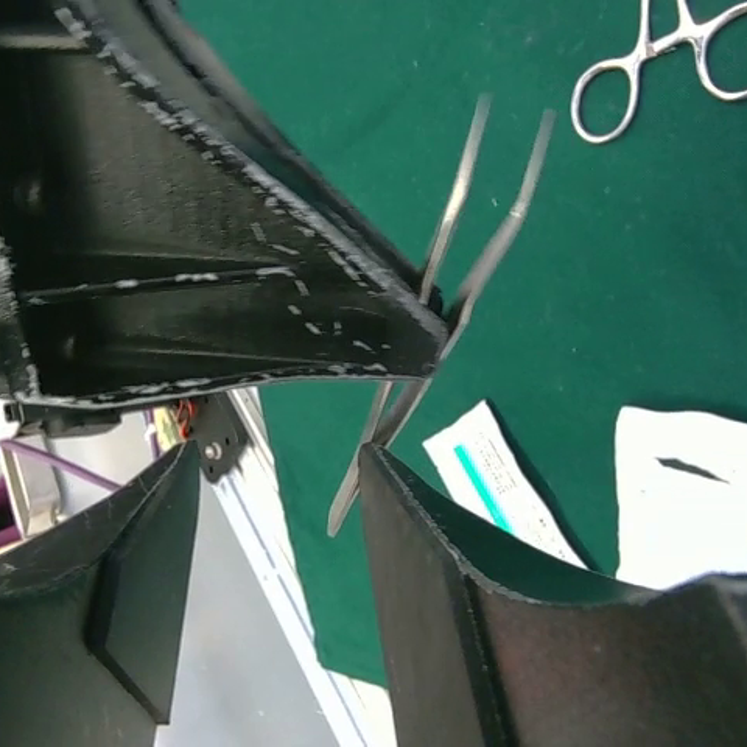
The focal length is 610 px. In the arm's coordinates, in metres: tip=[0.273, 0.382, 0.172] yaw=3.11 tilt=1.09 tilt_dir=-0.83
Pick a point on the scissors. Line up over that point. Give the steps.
Scissors: pixel (688, 31)
Where the gripper would land: (595, 385)
Error right in the image: about 0.021 m
Error up in the image: about 0.123 m
Image right, in the arm's axes = (cos(yaw), sin(yaw)) = (cos(3.11), sin(3.11)) = (-1.000, 0.032)
Image up, in the arm's axes = (-sin(yaw), cos(yaw)) = (-0.032, -1.000)
Move = error right * image right + error up * image up = 0.021 * (-1.000, 0.032) + 0.123 * (-0.032, -1.000) = (-0.025, -0.122) m
Target = tip + move = (0.273, 0.382) + (-0.025, -0.122) = (0.248, 0.260) m
Distance to move = sqrt((-0.025)^2 + (-0.122)^2) = 0.125 m
Lined up to begin with (within 0.02 m)? 0.125 >= 0.02, so no
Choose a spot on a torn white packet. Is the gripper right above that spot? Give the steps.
Torn white packet: pixel (484, 481)
Where the gripper would land: (595, 385)
Error right in the image: about -0.047 m
Error up in the image: about -0.053 m
Image right, in the arm's axes = (cos(yaw), sin(yaw)) = (cos(3.11), sin(3.11)) = (-1.000, 0.032)
Image up, in the arm's axes = (-sin(yaw), cos(yaw)) = (-0.032, -1.000)
Move = error right * image right + error up * image up = -0.047 * (-1.000, 0.032) + (-0.053) * (-0.032, -1.000) = (0.049, 0.051) m
Target = tip + move = (0.273, 0.382) + (0.049, 0.051) = (0.322, 0.433) m
Distance to move = sqrt(0.049^2 + 0.051^2) = 0.071 m
Lined up (within 0.02 m)? 0.071 >= 0.02, so no
